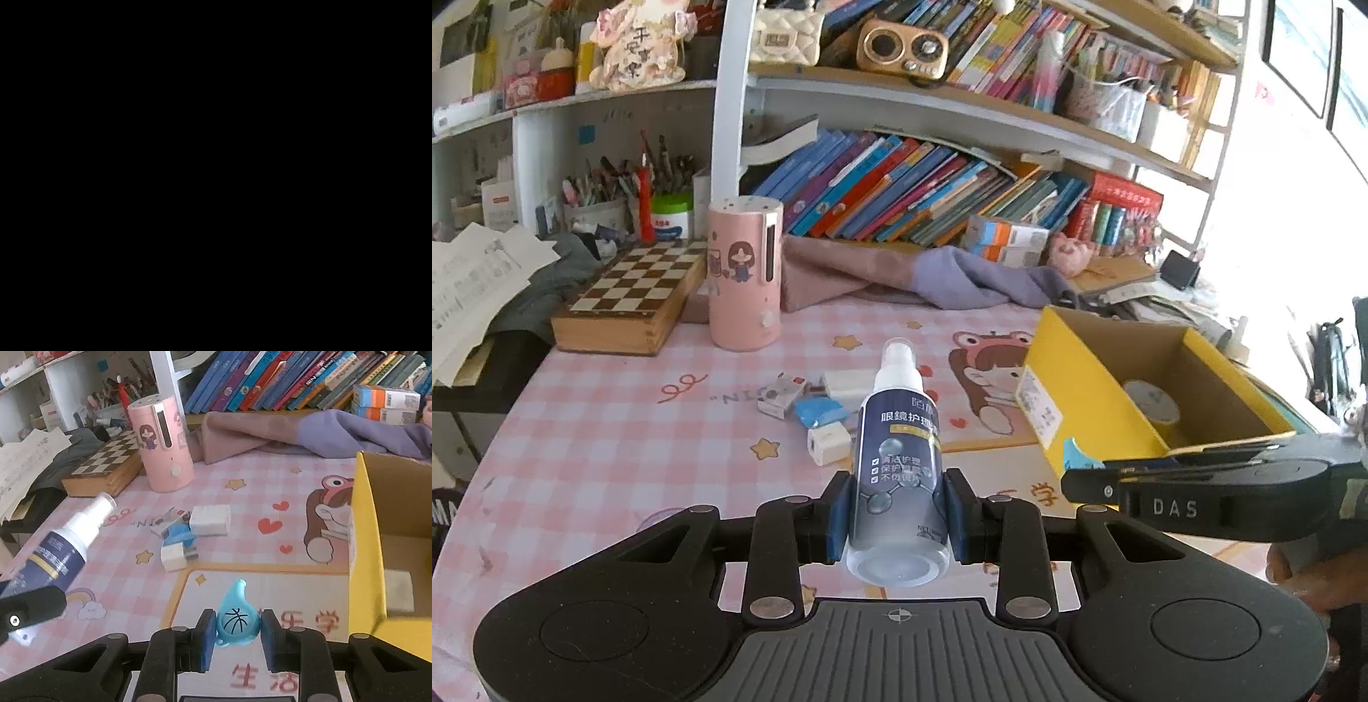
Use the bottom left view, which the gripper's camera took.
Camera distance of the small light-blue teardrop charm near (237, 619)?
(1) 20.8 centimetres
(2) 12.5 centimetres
(2) 12.5 centimetres

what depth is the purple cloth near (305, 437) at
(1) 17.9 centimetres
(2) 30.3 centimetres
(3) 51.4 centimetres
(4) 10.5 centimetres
(3) 51.4 centimetres

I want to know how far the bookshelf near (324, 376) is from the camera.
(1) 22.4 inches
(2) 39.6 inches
(1) 22.4 inches

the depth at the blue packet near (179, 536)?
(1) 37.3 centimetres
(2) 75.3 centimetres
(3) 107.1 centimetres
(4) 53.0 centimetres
(1) 37.3 centimetres

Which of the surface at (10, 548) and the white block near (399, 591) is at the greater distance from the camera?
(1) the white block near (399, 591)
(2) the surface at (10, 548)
(2) the surface at (10, 548)

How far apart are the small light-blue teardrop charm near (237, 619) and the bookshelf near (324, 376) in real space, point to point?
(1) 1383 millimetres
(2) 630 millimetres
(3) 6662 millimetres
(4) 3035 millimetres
(2) 630 millimetres

